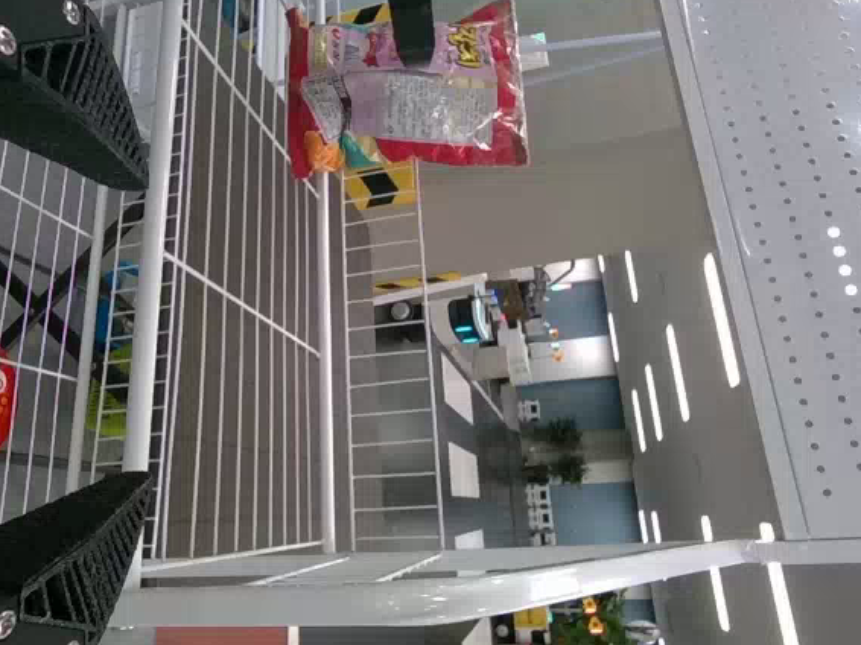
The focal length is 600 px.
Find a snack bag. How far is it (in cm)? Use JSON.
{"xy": [364, 110], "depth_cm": 53.2}
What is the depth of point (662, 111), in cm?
157.7
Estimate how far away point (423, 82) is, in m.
0.516
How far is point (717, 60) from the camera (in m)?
0.528
